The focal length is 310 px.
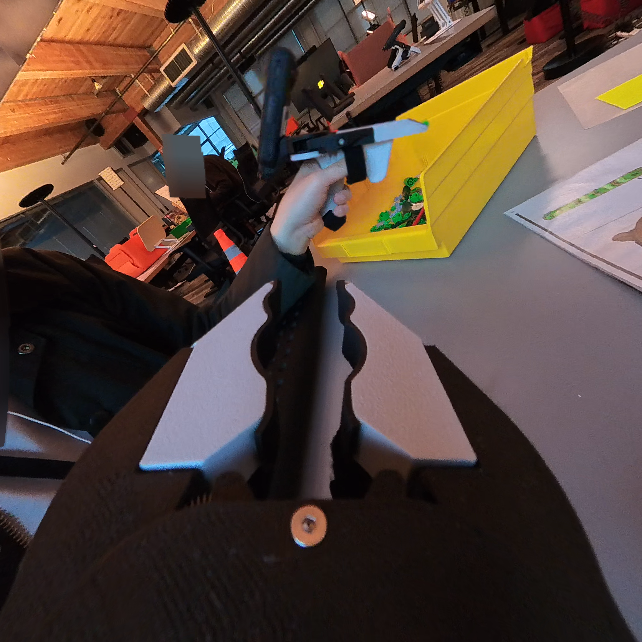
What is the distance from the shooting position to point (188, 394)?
0.258ft

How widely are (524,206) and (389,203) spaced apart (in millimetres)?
242

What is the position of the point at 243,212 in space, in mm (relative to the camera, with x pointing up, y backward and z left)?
(1220, -3395, 876)

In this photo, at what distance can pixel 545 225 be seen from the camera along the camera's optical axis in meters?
0.294

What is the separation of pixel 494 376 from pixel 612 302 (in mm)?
89

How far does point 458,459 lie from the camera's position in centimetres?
6.6

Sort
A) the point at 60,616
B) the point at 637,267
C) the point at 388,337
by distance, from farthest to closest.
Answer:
the point at 637,267 → the point at 388,337 → the point at 60,616

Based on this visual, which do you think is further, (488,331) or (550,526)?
(488,331)

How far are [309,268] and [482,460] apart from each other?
1.244ft

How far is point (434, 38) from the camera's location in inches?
62.24

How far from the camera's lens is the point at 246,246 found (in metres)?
3.615

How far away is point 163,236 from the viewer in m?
2.895

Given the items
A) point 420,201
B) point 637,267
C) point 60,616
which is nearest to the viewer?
point 60,616

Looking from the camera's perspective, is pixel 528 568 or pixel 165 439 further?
pixel 165 439

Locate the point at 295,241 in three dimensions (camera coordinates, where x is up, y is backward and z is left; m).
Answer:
(0.105, -0.399, 0.035)

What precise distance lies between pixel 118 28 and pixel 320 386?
6.509 meters

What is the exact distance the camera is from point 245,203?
3434 millimetres

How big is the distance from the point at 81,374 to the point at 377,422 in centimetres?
35.7

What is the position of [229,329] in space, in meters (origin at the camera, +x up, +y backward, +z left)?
(-0.003, -0.101, 0.031)

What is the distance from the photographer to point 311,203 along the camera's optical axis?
0.369 metres

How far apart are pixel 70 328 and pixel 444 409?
403mm

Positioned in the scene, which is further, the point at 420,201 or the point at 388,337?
the point at 420,201

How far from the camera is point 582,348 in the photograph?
0.201m
